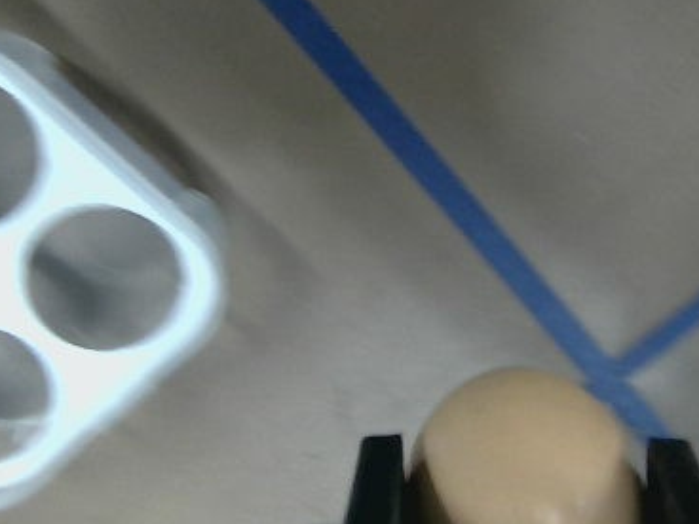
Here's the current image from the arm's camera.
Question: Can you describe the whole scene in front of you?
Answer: A smooth tan, rounded object sits between two dark gripper fingers at the bottom of the view. To the left is part of a white holder, resting on a greyish-beige surface. Strips of blue tape cross the surface on the right.

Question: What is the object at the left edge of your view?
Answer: A white tray with round holes

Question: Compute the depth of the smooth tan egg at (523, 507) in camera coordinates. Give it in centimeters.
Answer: 13.1

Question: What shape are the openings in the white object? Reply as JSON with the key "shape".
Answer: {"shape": "round"}

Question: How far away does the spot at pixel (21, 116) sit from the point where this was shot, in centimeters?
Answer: 23.9

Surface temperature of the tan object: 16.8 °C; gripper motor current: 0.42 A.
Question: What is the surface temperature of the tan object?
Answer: 16.8 °C

